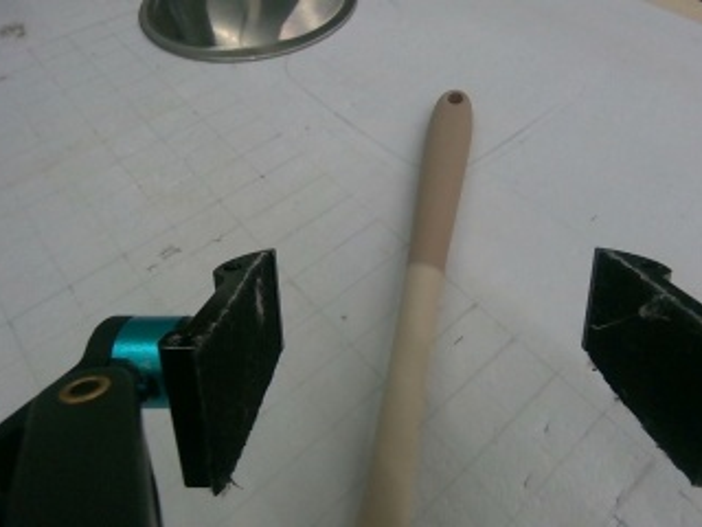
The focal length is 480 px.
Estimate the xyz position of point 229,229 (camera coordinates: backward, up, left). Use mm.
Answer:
(-215, 15, 53)

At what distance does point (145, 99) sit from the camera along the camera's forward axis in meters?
0.276

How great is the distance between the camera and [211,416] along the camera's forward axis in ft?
0.234

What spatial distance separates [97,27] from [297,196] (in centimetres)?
21.7

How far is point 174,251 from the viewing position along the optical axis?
21.1 centimetres

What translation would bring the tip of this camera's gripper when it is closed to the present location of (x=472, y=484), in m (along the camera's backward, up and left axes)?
(-0.037, -0.063, -0.022)

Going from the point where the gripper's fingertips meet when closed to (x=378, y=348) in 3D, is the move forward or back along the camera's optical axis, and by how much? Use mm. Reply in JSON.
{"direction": "forward", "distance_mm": 66}

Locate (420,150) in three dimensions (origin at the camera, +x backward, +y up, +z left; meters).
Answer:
(-0.237, 0.057, -0.035)

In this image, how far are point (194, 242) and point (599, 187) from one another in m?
0.187

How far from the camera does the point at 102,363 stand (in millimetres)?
73

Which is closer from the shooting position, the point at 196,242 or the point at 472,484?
the point at 472,484

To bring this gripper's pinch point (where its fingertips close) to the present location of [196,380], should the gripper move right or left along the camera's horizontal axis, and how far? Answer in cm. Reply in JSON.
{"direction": "left", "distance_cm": 3.8}

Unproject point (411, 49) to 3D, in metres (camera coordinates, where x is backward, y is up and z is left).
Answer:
(-0.290, 0.132, -0.037)

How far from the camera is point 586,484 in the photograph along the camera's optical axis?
145 millimetres

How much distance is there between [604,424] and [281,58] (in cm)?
25.9

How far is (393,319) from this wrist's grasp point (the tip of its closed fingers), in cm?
7.4

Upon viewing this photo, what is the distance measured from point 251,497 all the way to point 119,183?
0.162 m

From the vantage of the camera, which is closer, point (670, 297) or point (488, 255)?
point (670, 297)

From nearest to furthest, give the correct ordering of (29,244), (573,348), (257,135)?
1. (573,348)
2. (29,244)
3. (257,135)

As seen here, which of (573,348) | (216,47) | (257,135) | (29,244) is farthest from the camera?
(216,47)

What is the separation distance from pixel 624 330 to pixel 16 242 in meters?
0.241

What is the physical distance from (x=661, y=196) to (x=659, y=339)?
16.7 centimetres

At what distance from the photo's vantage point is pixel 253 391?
87mm

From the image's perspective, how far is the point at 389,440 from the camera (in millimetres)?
156

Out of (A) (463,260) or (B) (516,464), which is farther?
(A) (463,260)

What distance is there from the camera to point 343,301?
7.48 inches

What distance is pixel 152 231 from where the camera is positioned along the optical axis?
8.59 inches
